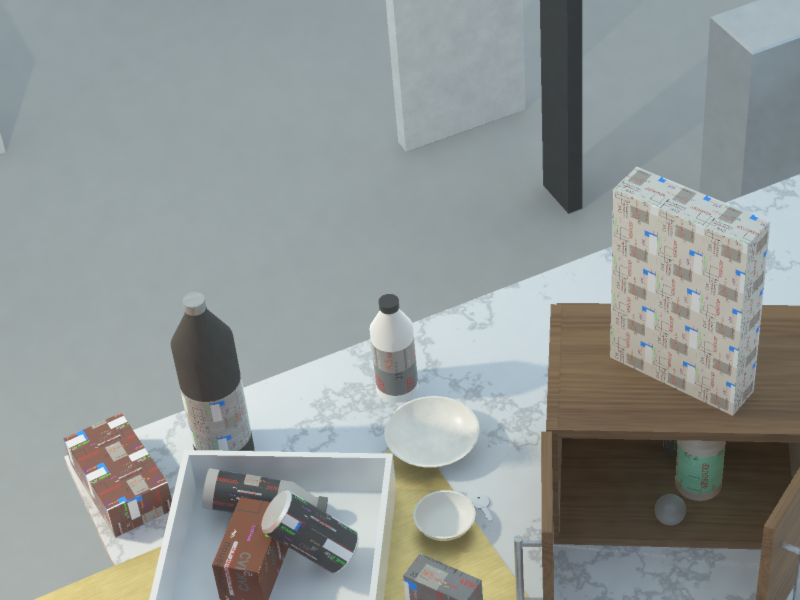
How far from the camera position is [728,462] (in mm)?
2493

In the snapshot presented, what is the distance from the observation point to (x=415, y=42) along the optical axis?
4343mm

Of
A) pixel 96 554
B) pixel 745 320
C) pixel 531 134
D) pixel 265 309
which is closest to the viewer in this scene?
pixel 745 320

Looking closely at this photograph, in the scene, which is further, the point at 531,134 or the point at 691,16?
the point at 691,16

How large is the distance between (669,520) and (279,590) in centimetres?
54.2

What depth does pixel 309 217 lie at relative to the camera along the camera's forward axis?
439.2 centimetres

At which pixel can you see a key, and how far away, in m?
[482, 505], 2.482 m

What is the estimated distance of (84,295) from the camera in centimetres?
423.7

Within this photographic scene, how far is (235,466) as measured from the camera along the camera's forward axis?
8.211 ft

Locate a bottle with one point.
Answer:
(393,352)

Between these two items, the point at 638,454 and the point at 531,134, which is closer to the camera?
the point at 638,454

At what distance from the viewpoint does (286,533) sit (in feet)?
7.688

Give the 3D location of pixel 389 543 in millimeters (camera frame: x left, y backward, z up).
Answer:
(15, -2439, -339)

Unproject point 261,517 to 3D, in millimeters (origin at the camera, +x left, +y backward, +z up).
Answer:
(189, -2393, -297)

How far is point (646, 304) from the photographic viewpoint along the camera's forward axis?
7.354 ft

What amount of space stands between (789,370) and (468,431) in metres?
0.498

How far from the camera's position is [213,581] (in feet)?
7.926

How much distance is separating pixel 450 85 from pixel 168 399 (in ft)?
3.732

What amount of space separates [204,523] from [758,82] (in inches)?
49.37
